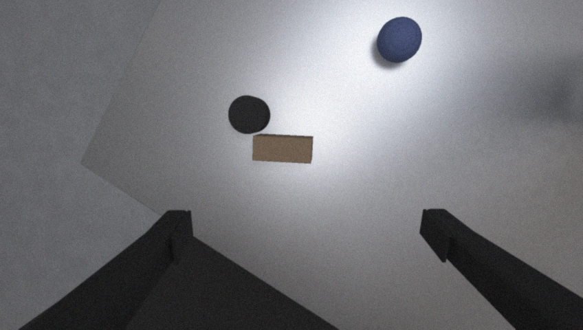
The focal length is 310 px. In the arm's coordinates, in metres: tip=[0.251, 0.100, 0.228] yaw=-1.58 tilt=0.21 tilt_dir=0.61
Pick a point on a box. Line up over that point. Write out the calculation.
Box: pixel (282, 148)
Where the gripper would land: (317, 152)
Offset right in the picture ≈ -0.034 m
Offset up in the picture ≈ 0.010 m
Picture right, in the arm's axes = (cos(yaw), sin(yaw)) = (cos(-1.58), sin(-1.58)) = (-0.009, -1.000)
Picture up, in the arm's axes = (-sin(yaw), cos(yaw)) = (1.000, -0.009)
Move = offset right × picture right + offset up × picture up = -0.034 × (-0.009, -1.000) + 0.010 × (1.000, -0.009) = (0.010, 0.034) m
Goal = tip + move = (0.251, 0.100) + (0.010, 0.034) = (0.261, 0.134) m
Distance to move = √(0.010² + 0.034²) = 0.035 m
Already lined up (within 0.02 m)? 0.035 ≥ 0.02, so no
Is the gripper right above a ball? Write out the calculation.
Ball: pixel (399, 39)
Where the gripper would land: (317, 152)
Offset right in the picture ≈ 0.076 m
Offset up in the picture ≈ 0.112 m
Picture right, in the arm's axes = (cos(yaw), sin(yaw)) = (cos(-1.58), sin(-1.58)) = (-0.009, -1.000)
Picture up, in the arm's axes = (-sin(yaw), cos(yaw)) = (1.000, -0.009)
Move = offset right × picture right + offset up × picture up = 0.076 × (-0.009, -1.000) + 0.112 × (1.000, -0.009) = (0.111, -0.077) m
Goal = tip + move = (0.251, 0.100) + (0.111, -0.077) = (0.362, 0.023) m
Distance to move = √(0.111² + (-0.077)²) = 0.135 m
Lined up (within 0.02 m)? 0.135 ≥ 0.02, so no
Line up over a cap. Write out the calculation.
Cap: pixel (249, 114)
Where the gripper would land: (317, 152)
Offset right in the picture ≈ -0.071 m
Offset up in the picture ≈ 0.043 m
Picture right, in the arm's axes = (cos(yaw), sin(yaw)) = (cos(-1.58), sin(-1.58)) = (-0.009, -1.000)
Picture up, in the arm's axes = (-sin(yaw), cos(yaw)) = (1.000, -0.009)
Move = offset right × picture right + offset up × picture up = -0.071 × (-0.009, -1.000) + 0.043 × (1.000, -0.009) = (0.044, 0.071) m
Goal = tip + move = (0.251, 0.100) + (0.044, 0.071) = (0.295, 0.171) m
Distance to move = √(0.044² + 0.071²) = 0.084 m
Already lined up (within 0.02 m)? 0.084 ≥ 0.02, so no
